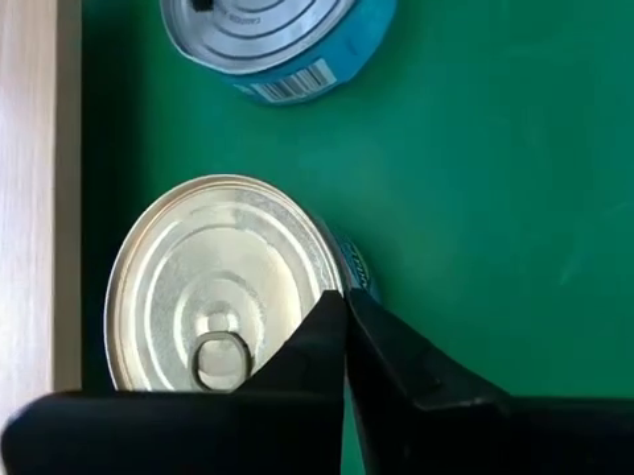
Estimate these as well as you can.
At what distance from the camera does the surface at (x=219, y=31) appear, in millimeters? In camera coordinates, the surface at (x=219, y=31) has a depth of 153 mm.
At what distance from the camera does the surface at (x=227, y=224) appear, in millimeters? In camera coordinates, the surface at (x=227, y=224) has a depth of 127 mm.
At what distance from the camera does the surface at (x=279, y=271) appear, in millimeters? In camera coordinates, the surface at (x=279, y=271) has a depth of 120 mm.
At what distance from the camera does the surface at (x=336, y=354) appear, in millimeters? In camera coordinates, the surface at (x=336, y=354) has a depth of 73 mm.
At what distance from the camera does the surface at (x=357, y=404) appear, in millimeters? In camera coordinates, the surface at (x=357, y=404) has a depth of 88 mm.
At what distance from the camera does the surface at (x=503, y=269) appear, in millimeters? In camera coordinates, the surface at (x=503, y=269) has a depth of 139 mm.
